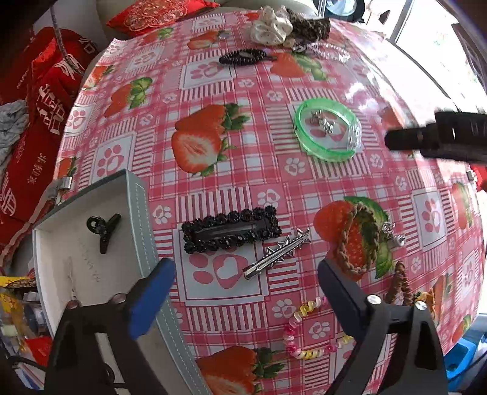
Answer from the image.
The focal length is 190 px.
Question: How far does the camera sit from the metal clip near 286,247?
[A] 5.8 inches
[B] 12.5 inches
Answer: [A] 5.8 inches

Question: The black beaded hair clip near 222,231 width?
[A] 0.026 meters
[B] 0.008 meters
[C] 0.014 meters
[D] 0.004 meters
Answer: [A] 0.026 meters

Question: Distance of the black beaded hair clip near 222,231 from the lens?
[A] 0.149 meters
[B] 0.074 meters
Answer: [A] 0.149 meters

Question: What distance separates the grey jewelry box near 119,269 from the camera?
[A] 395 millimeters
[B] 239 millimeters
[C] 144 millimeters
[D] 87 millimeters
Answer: [C] 144 millimeters

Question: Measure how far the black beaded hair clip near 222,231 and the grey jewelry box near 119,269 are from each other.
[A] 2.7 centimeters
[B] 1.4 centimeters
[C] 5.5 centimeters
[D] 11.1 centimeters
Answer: [D] 11.1 centimeters

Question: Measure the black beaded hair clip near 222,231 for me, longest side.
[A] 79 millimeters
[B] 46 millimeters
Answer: [A] 79 millimeters

